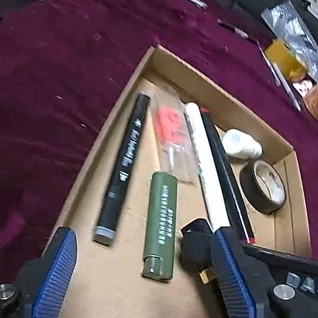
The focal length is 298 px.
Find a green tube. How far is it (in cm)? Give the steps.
Pixel: (160, 225)
Edges: (146, 225), (176, 228)
Size in the image = √((176 − 146)² + (228 − 225)²) = 30 px
Physical size ≈ 2.0 cm
Depth = focal length × physical size ÷ size in the image = 298 × 2.0 ÷ 30 = 19.9 cm
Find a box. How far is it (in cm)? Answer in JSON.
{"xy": [92, 165], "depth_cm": 17.2}
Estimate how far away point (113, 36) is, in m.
0.31
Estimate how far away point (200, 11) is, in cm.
52.7
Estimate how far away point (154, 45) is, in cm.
34.7
